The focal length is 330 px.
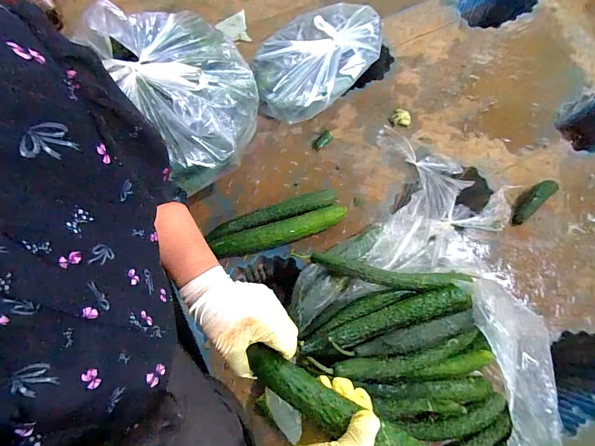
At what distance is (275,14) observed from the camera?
108.2 centimetres

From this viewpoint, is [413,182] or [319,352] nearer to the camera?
[319,352]

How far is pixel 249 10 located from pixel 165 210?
38.03 inches

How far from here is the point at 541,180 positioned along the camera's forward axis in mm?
757

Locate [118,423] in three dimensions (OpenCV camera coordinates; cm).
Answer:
(-12.8, 14.4, 22.2)

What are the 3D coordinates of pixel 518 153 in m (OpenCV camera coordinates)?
(0.506, -0.159, 0.790)

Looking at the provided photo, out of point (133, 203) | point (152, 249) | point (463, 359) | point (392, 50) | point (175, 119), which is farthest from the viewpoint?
point (392, 50)

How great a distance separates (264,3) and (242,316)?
108.5cm

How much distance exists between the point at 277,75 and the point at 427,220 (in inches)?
17.03

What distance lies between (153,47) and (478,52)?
0.779 m

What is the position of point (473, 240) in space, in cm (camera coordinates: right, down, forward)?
(36.9, 3.8, 71.2)

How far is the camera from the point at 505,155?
0.786 meters

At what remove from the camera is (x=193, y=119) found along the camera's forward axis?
521 millimetres

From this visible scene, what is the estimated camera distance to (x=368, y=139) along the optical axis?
2.563 feet

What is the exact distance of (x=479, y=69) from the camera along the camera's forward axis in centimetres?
85.0

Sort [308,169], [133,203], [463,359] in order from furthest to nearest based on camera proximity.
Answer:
[308,169] > [463,359] > [133,203]

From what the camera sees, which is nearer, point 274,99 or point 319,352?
point 319,352

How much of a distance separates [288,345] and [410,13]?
3.054 ft

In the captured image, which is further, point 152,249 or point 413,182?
point 413,182

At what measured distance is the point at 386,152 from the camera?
77.2 cm

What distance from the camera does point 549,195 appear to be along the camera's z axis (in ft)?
2.393

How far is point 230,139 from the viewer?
22.20 inches

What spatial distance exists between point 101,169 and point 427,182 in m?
0.665
